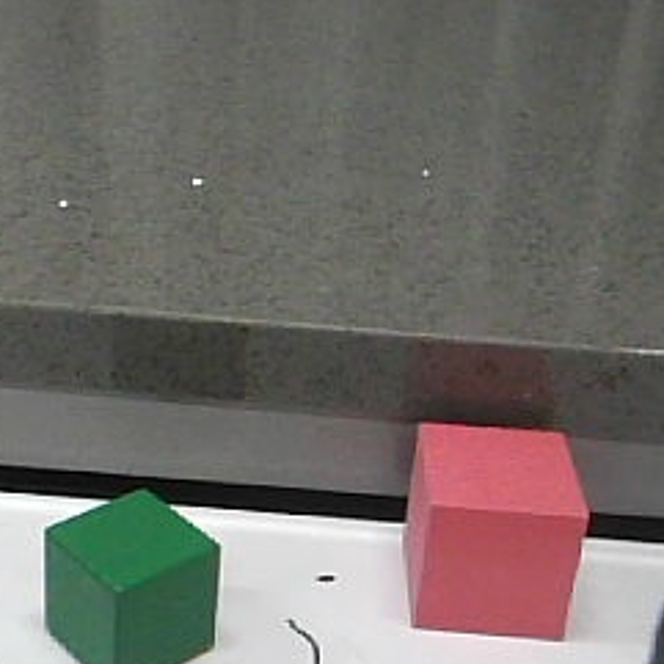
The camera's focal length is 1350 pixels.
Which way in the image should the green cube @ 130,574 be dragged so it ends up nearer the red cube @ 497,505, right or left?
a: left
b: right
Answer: b
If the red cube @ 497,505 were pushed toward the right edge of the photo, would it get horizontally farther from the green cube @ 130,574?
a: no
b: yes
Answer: b
